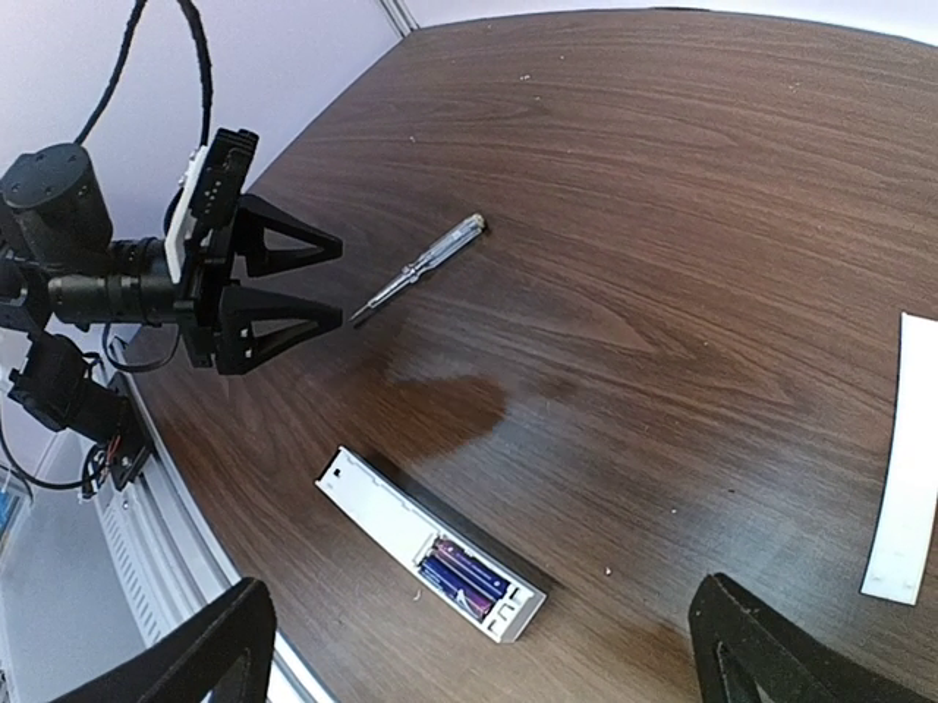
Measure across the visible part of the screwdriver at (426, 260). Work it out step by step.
Actual size ≈ 12.8 cm
Opposite edges: (350, 319), (482, 219)
Size in pixels = √((482 - 350)² + (319 - 219)²) = 166 px
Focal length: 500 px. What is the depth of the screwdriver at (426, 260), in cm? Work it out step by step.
Distance = focal length · actual size / size in pixels = 500 · 12.8 / 166 = 38.6 cm
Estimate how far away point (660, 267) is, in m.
0.291
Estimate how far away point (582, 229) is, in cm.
33.4
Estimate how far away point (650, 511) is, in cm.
22.3
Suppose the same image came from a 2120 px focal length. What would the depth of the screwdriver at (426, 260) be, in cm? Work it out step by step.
Distance = focal length · actual size / size in pixels = 2120 · 12.8 / 166 = 163.5 cm
